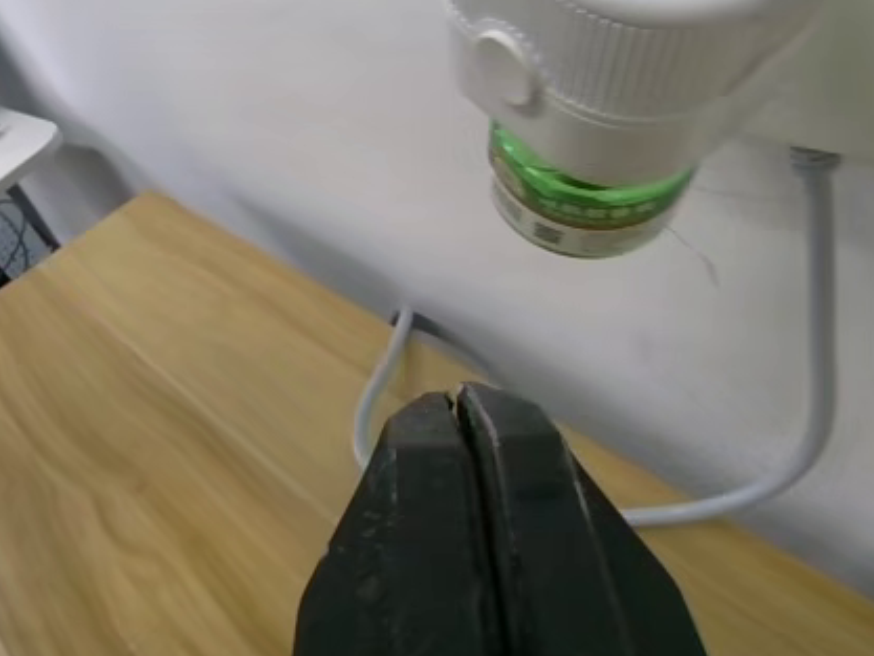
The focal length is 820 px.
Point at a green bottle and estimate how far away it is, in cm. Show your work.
Pixel: (571, 216)
Endpoints: (496, 182), (668, 220)
Apparent size = √((668 − 496)² + (220 − 182)²) = 176 px
True size ≈ 3.4 cm
Depth = focal length × true size ÷ apparent size = 820 × 3.4 ÷ 176 = 15.8 cm
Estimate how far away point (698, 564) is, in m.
0.29
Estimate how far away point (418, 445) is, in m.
0.08
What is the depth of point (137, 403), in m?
0.44
